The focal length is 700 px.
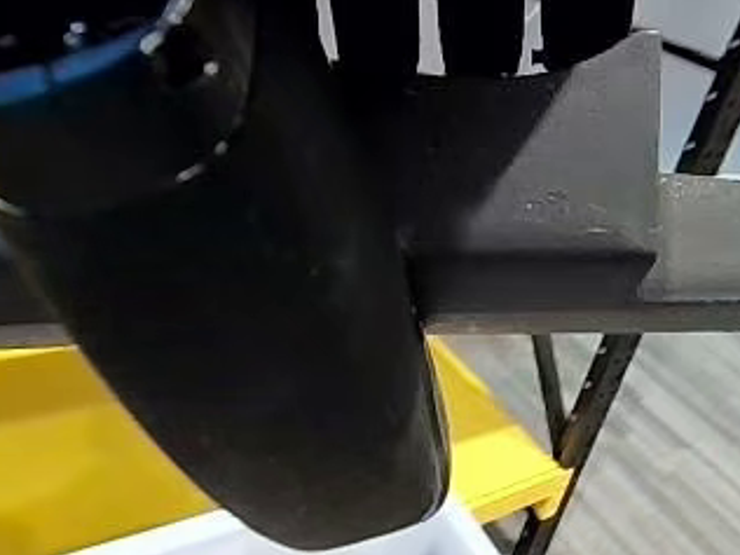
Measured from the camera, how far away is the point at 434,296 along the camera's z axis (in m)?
0.08

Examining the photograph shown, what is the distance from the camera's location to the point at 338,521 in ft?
0.28

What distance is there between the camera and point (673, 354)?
172.8 cm

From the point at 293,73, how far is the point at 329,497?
0.05 m

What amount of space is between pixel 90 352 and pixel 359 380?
2.5cm

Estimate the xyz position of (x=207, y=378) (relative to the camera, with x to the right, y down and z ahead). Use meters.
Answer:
(-0.015, 0.009, 0.068)

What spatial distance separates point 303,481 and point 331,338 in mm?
20

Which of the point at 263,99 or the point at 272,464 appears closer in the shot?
the point at 263,99

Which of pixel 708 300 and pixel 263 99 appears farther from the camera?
pixel 708 300

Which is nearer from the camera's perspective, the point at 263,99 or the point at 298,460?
the point at 263,99

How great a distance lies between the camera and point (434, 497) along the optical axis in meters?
0.09

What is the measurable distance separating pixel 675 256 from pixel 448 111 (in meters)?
0.03

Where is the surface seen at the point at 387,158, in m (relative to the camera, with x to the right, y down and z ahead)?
(0.002, -0.013, 0.076)

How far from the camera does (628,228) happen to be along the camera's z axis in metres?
0.07

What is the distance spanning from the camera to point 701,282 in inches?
3.15

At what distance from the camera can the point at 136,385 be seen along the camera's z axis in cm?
6.9

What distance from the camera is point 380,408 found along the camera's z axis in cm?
7.6

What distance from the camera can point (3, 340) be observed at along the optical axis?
0.09 metres

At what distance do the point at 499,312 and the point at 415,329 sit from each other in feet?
0.03

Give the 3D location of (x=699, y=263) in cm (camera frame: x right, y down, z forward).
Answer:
(3.8, -0.2, 8.0)
